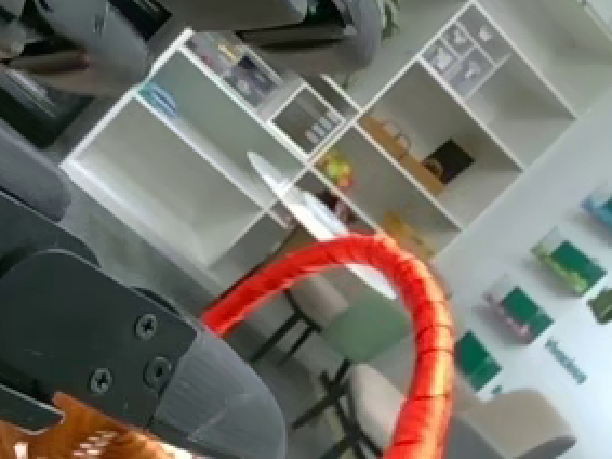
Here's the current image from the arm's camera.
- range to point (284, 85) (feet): 12
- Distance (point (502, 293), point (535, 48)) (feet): 4
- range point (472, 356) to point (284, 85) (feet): 5
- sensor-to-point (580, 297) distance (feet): 11
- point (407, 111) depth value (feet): 14
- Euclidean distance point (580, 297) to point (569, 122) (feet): 3
